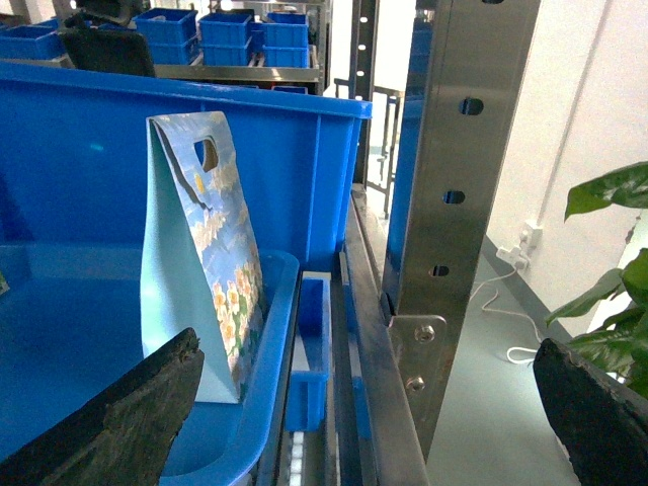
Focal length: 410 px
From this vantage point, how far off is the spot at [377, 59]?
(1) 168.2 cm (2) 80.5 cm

(2)

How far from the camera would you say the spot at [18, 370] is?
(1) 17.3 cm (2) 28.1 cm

(2)

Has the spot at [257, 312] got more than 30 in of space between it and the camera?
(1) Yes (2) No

(2)

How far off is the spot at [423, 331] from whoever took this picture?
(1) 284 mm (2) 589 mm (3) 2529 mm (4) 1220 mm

(1)

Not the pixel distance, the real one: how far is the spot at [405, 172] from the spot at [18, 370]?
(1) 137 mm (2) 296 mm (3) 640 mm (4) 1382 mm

(2)

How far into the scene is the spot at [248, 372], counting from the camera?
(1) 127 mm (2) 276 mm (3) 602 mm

(2)

